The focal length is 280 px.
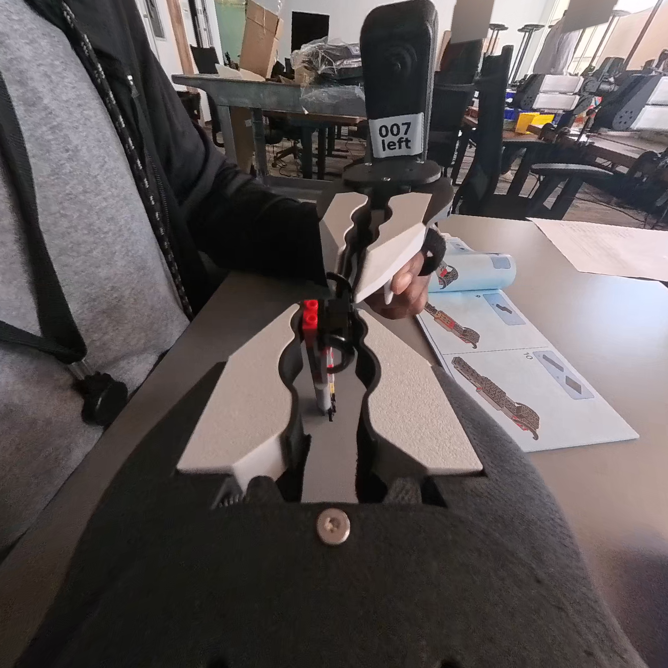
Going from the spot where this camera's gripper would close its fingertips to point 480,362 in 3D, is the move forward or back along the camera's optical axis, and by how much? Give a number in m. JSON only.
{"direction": "forward", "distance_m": 0.113}

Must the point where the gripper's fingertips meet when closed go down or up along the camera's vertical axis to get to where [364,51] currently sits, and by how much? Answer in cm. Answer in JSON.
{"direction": "up", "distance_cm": 16.2}

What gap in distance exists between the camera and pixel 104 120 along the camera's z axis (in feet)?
0.624

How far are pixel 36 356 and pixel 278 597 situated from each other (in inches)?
7.71

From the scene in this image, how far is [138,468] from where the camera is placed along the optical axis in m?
0.062

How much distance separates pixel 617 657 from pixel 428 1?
0.263 metres

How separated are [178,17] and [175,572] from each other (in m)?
6.268

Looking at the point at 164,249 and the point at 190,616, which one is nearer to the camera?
the point at 190,616

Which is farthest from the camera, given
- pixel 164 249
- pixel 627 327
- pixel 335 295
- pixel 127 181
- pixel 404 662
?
pixel 627 327

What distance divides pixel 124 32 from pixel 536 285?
0.488 metres

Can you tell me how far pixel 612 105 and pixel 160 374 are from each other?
1330 mm

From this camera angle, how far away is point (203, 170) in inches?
12.85

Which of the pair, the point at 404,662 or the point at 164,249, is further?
the point at 164,249

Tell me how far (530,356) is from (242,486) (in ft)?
0.991

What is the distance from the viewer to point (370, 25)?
16.6cm

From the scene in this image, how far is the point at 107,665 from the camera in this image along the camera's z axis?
3.6 centimetres

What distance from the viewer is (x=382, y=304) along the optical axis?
0.822ft

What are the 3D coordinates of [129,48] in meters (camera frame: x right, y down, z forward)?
(-0.163, -0.228, 0.224)

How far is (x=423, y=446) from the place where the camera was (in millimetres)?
69

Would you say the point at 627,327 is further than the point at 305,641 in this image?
Yes

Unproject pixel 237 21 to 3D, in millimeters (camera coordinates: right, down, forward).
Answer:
(-1557, -5064, 4535)

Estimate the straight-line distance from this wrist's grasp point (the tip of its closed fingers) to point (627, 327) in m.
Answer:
0.370

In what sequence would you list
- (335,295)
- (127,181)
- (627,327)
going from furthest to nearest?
(627,327) → (127,181) → (335,295)

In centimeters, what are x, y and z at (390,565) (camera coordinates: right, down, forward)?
(0.9, 3.8, 4.6)

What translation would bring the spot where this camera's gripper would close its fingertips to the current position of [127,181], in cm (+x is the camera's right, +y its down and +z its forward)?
(-15.3, -9.9, 5.6)

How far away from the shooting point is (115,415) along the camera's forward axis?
0.212m

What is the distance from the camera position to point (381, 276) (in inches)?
5.60
